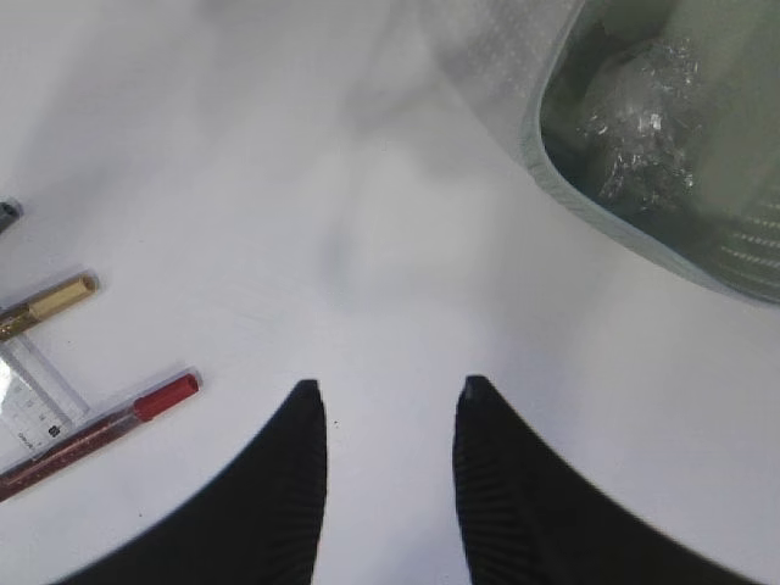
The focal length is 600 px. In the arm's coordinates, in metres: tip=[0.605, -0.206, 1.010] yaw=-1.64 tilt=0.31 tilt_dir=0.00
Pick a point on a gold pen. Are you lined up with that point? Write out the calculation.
Gold pen: pixel (55, 299)
Where the gripper would land: (388, 269)
Offset right in the image ≈ -0.181 m
Offset up in the image ≈ -0.015 m
Image right, in the arm's axes = (cos(yaw), sin(yaw)) = (cos(-1.64), sin(-1.64)) = (-0.069, -0.998)
Image up, in the arm's axes = (-sin(yaw), cos(yaw)) = (0.998, -0.069)
Move = offset right * image right + offset up * image up = -0.181 * (-0.069, -0.998) + (-0.015) * (0.998, -0.069) = (-0.002, 0.182) m
Goal = tip + move = (0.605, -0.206) + (-0.002, 0.182) = (0.603, -0.024) m
Length of the move = sqrt((-0.002)^2 + 0.182^2) = 0.182 m
Lined up (within 0.02 m)? 0.182 >= 0.02, so no
